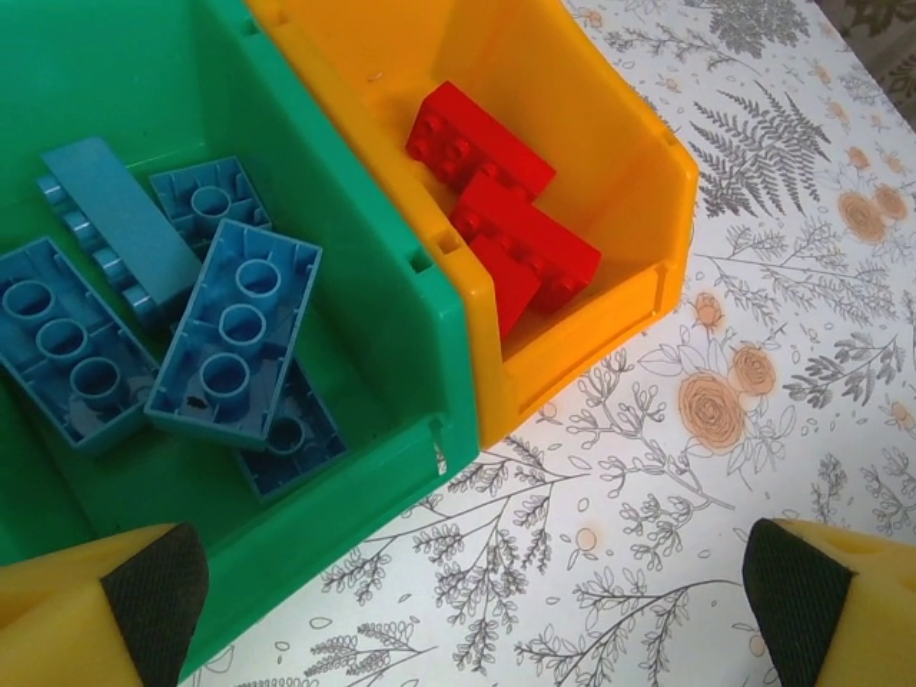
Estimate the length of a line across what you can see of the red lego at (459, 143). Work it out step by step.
Physical size ≈ 5.9 cm
Endpoints: (419, 110), (524, 196)
Size in pixels = sqrt((524 - 419)^2 + (196 - 110)^2) = 136 px
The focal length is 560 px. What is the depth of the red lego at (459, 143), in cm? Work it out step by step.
Depth = focal length * physical size / size in pixels = 560 * 5.9 / 136 = 24.3 cm
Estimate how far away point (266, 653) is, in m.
0.177
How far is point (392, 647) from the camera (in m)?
0.190
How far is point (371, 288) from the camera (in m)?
0.172
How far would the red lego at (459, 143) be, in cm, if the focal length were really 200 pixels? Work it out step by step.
Depth = focal length * physical size / size in pixels = 200 * 5.9 / 136 = 8.7 cm
